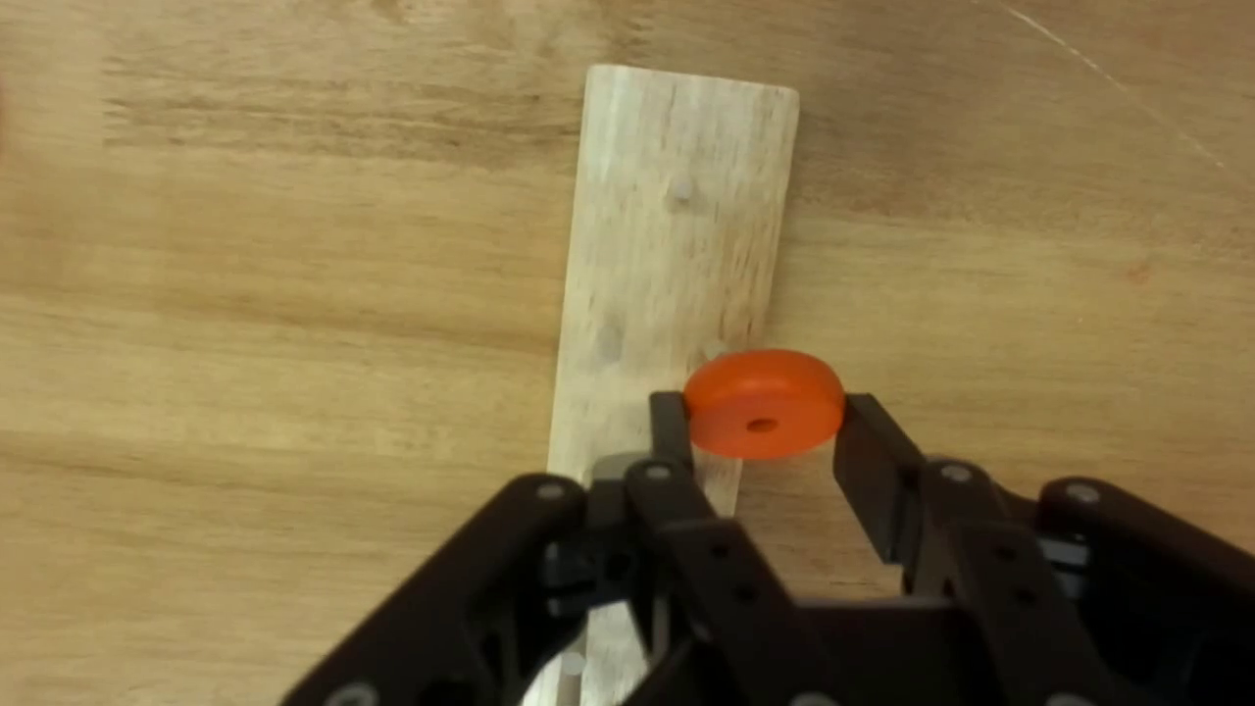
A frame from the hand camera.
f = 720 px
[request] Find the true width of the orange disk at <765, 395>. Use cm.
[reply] 3.4cm.
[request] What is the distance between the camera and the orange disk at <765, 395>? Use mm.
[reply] 155mm.
